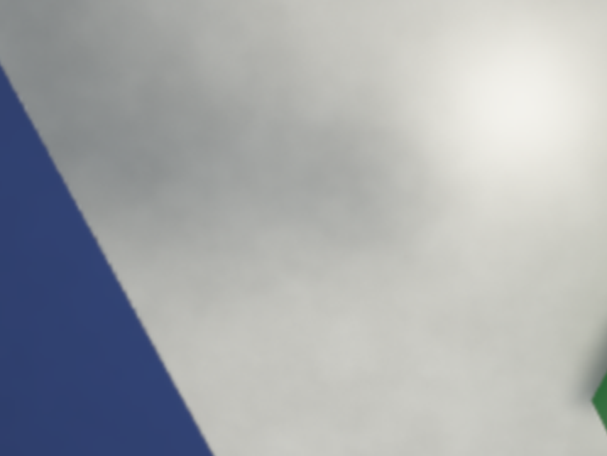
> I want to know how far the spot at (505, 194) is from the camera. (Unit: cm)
35.1 cm.
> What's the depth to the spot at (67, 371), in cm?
129.5 cm.
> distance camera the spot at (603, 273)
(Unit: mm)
356 mm.
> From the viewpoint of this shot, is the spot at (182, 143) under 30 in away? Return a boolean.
True
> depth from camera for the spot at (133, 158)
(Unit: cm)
36.8 cm.
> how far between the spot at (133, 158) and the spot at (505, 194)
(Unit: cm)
17.9 cm.
